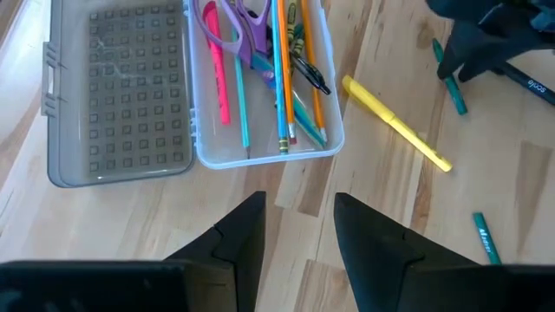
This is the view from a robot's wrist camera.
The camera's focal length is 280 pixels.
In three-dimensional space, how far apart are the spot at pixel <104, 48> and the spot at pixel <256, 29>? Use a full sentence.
Measured point to point, the spot at pixel <104, 48> and the spot at pixel <256, 29> are 16.8 cm apart.

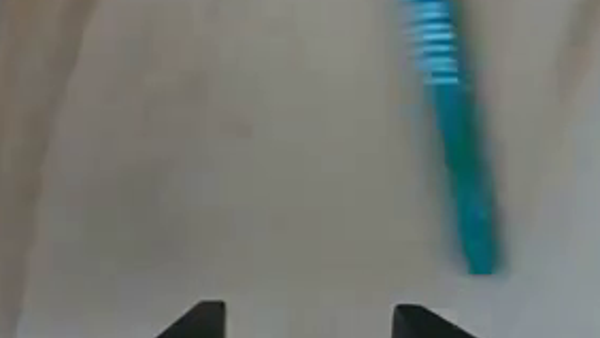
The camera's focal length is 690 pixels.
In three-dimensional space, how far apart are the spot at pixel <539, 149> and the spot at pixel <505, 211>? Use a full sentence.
Measured point to point, the spot at pixel <539, 149> and the spot at pixel <505, 211> are 1.4 cm apart.

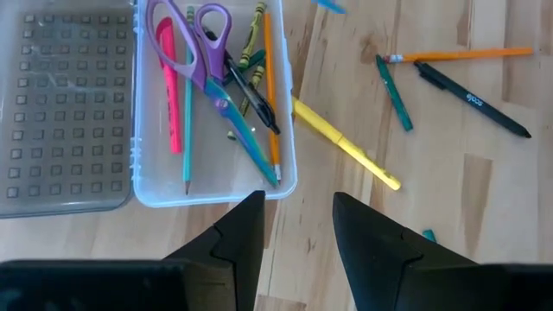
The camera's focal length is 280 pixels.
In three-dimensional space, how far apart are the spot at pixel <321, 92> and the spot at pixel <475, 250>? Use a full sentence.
Measured point to point, the spot at pixel <321, 92> and the spot at pixel <475, 250> are 21.6 cm apart.

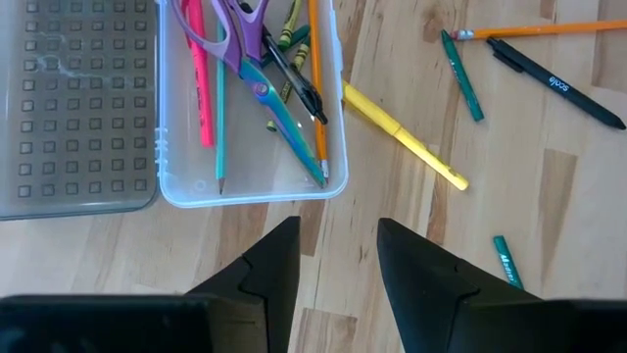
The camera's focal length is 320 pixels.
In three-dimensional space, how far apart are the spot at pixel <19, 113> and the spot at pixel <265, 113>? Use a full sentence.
Measured point to point, the spot at pixel <19, 113> and the spot at pixel <265, 113> are 19.4 cm apart.

